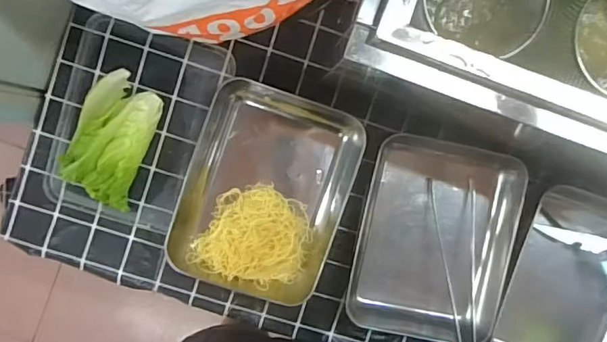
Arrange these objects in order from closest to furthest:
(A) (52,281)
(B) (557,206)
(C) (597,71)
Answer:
(C) (597,71)
(B) (557,206)
(A) (52,281)

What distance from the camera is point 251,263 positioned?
2.118 ft

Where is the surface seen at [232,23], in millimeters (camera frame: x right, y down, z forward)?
(-72, -150, 517)

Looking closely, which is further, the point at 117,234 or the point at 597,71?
the point at 117,234

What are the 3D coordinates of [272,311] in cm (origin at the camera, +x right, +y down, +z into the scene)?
(-4.2, 19.0, 68.5)

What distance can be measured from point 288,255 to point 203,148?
0.176m

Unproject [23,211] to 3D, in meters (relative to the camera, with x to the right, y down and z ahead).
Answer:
(-0.366, 0.053, 0.664)

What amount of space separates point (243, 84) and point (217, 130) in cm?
6.6

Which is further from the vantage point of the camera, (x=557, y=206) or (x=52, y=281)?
(x=52, y=281)

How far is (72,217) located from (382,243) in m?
0.414

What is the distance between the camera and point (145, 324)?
4.642ft

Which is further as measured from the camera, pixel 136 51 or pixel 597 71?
pixel 136 51

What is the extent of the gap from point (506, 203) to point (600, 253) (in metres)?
0.149

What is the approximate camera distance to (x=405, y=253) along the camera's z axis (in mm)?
685

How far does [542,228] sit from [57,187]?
2.135 feet

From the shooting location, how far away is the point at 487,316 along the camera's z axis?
66.0 centimetres

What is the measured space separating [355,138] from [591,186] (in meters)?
0.348

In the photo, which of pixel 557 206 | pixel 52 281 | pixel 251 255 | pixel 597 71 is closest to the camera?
pixel 597 71

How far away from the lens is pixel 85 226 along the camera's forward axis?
66.7 cm

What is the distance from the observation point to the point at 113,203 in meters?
0.642

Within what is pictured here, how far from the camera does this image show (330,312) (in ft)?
2.274

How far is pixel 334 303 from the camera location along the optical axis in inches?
27.27

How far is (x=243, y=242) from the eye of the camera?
0.641 m
